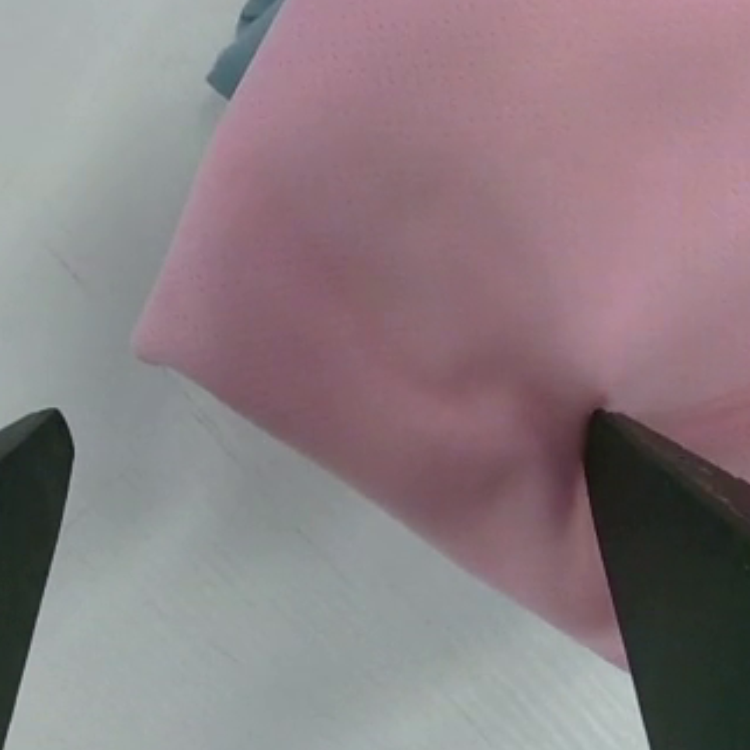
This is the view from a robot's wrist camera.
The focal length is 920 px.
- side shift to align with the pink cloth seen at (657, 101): Right by 4.7 cm.
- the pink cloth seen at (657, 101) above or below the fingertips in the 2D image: Above.
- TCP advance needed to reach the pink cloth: 2.3 cm.
